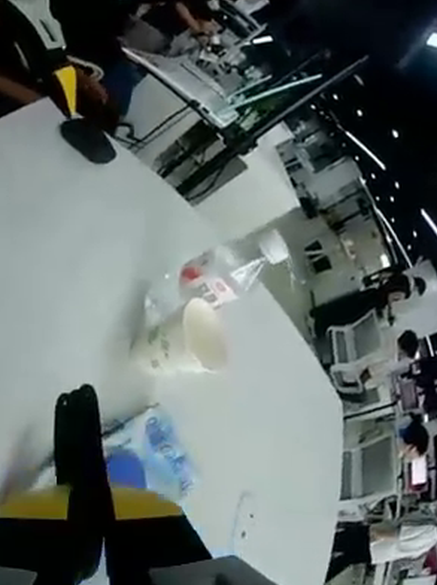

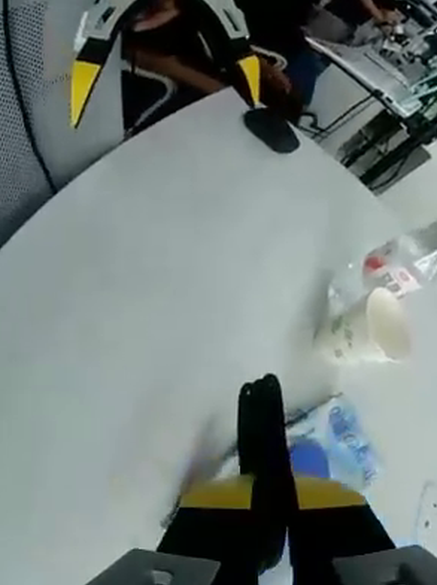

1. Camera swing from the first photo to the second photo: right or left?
left
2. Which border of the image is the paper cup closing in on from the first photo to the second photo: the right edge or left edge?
right edge
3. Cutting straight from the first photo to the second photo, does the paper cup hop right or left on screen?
right
